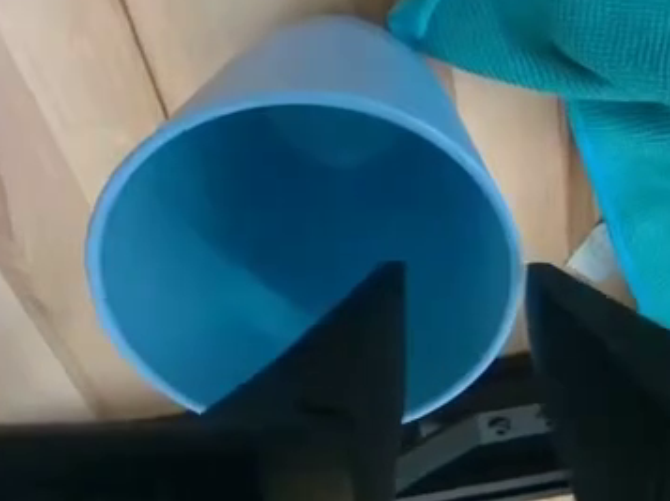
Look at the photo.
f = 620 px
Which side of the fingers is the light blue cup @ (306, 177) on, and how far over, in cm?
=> 4.9 to the left
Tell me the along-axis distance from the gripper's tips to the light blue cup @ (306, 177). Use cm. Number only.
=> 9.5
